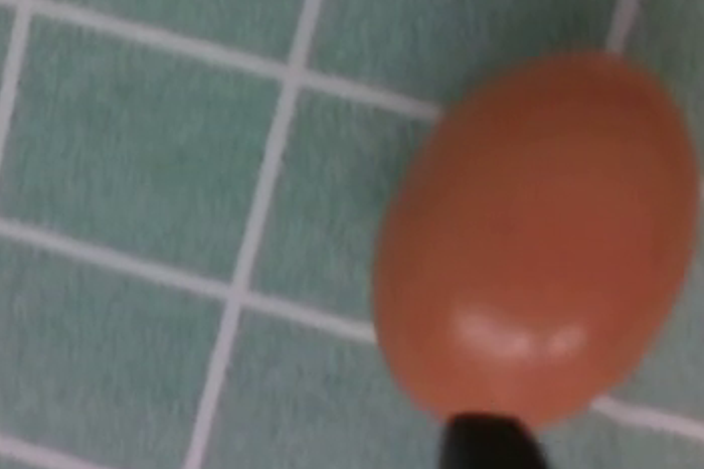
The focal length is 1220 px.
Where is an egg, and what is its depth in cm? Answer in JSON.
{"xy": [538, 232], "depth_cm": 17.0}
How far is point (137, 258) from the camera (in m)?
0.219
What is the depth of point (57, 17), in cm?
21.2
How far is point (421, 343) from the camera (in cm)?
18.0
